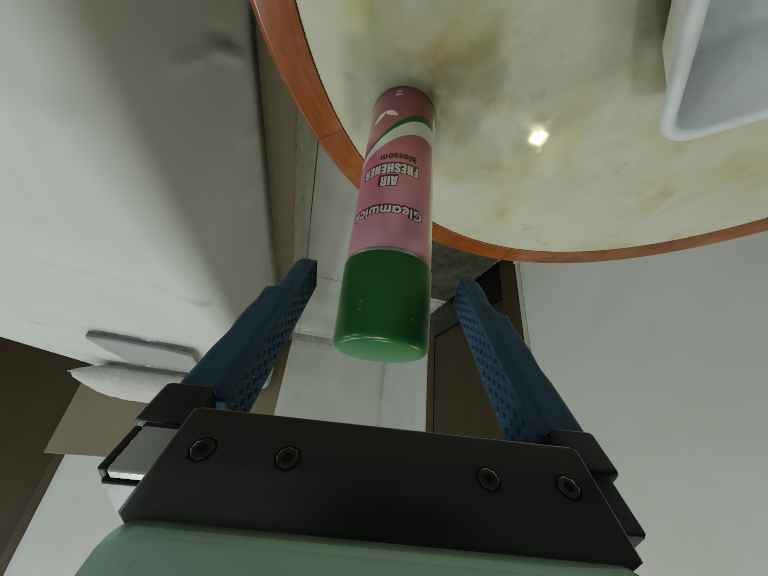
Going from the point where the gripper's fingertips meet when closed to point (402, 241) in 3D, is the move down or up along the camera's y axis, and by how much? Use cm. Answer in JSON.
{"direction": "up", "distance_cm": 2.3}

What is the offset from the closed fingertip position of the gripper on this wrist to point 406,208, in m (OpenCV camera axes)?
(0.012, -0.046, 0.010)

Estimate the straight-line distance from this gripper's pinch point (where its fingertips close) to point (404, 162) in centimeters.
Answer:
8.6

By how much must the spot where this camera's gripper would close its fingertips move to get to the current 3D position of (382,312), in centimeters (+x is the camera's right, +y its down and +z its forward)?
(-0.3, 1.6, -2.2)

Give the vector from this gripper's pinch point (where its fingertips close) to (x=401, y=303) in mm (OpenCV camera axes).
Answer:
(7, 11, -18)

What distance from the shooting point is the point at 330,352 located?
2.904 meters

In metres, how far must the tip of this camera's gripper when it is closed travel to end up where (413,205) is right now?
0.053

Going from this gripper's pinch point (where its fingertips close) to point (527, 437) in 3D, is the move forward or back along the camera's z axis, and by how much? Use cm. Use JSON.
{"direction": "back", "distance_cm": 8.8}

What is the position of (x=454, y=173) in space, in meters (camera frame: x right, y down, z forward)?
(0.076, -0.123, 0.311)

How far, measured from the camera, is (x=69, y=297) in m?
0.550

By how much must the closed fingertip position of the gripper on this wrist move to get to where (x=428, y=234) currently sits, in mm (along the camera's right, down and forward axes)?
(27, -31, 17)

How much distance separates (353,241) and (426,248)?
0.149ft

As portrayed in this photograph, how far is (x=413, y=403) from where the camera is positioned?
2.086 meters

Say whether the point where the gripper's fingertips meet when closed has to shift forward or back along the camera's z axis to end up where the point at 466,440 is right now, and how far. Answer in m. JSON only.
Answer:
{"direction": "back", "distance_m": 0.108}

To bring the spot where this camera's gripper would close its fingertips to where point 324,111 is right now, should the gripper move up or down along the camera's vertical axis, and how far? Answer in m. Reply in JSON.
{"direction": "up", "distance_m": 0.157}

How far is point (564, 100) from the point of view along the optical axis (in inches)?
9.31

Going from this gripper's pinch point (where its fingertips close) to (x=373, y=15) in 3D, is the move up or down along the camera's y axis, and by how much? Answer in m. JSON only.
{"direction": "up", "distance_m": 0.185}

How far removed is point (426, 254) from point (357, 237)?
0.043 meters

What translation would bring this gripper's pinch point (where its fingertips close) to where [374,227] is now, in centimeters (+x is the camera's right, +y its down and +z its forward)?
(-0.7, -3.3, 0.4)

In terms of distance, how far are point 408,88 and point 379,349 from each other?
8.24 inches
